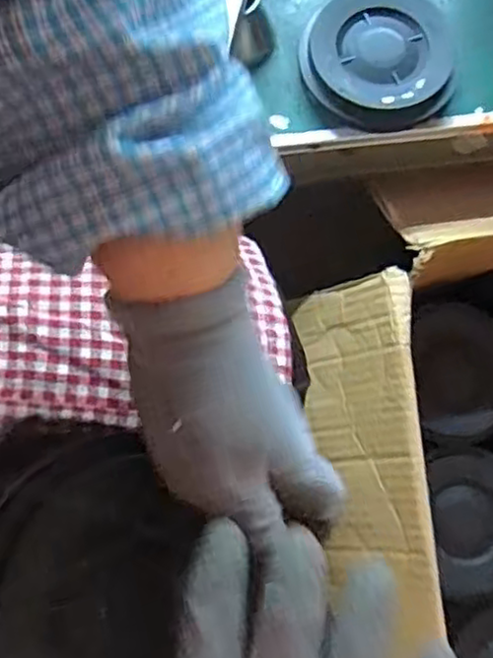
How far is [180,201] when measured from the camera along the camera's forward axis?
0.696 ft

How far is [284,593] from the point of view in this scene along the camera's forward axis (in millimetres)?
250

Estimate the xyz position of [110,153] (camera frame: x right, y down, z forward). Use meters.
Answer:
(-0.040, -0.053, 0.201)

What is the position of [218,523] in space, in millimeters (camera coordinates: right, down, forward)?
(-10, 68, 262)

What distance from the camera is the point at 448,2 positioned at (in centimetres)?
52.1

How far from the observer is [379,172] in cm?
65.8

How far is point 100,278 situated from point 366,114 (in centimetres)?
23.8

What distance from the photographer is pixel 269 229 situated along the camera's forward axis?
2.372 ft

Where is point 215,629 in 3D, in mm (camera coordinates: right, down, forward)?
(-10, 101, 258)

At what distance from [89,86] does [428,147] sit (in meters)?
0.48

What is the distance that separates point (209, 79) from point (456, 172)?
0.51 meters

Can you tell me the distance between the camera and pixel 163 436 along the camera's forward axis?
10.08 inches

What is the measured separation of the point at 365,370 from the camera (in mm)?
536

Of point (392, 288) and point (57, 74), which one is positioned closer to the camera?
point (57, 74)

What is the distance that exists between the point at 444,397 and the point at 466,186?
220 millimetres

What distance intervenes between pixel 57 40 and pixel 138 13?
0.085 ft

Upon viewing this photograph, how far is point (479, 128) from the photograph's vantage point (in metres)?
0.51

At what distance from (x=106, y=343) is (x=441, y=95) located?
301mm

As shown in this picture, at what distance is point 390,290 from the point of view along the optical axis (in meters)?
0.52

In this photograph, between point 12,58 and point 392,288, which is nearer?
point 12,58
